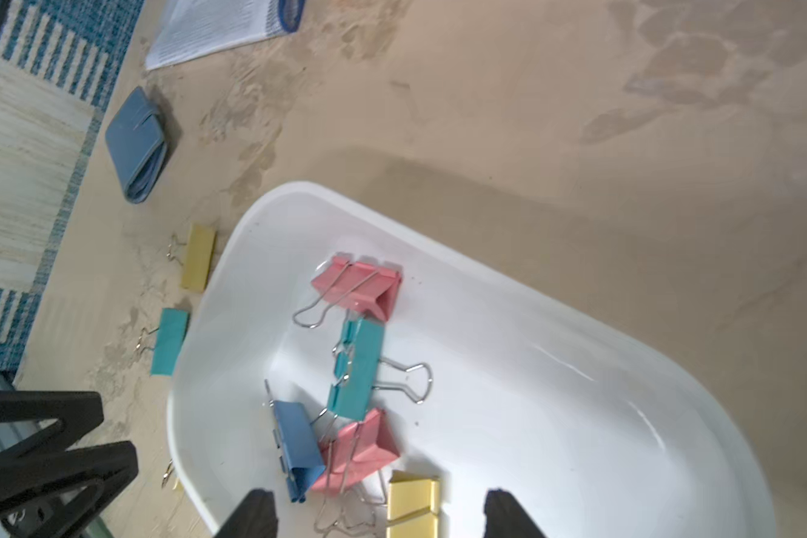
- From the camera's view, which side of the gripper, left or right, is the same side the blue clip near (302, 463) is on?
- Left.
- From the camera's perspective, if the gripper moves sideways to knock the blue clip near (302, 463) aside, is the gripper side farthest from the blue clip near (302, 463) its right or left?
- Right.
